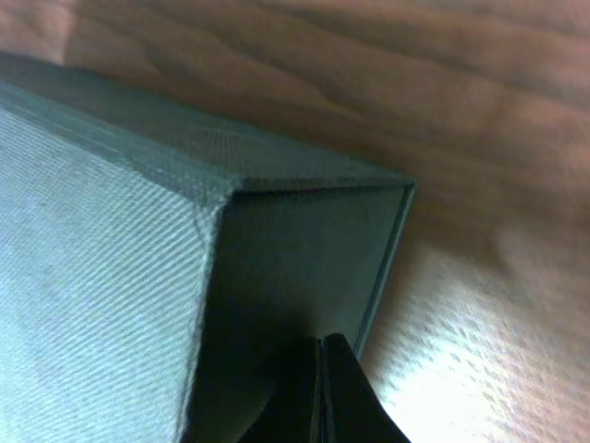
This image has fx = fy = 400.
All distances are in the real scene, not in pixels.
Input: How long would a straight line from the spot at pixel (129, 234) to the spot at pixel (69, 19) be?
Output: 0.196 m
Input: in the picture how much farther away the spot at pixel (69, 19) is than the spot at pixel (129, 234)
Output: 0.141 m
Input: How far is the spot at pixel (4, 110) to the spot at pixel (98, 220)?
Output: 0.035 m
Input: The spot at pixel (253, 78) is how far from the camera?
Output: 0.147 m
Input: Please report how much more distance separates the camera from the spot at pixel (466, 321) than from the spot at pixel (4, 110).
Output: 0.033 m
Input: How far into the scene is the spot at pixel (98, 220), counting from the camera?
Output: 0.070 m
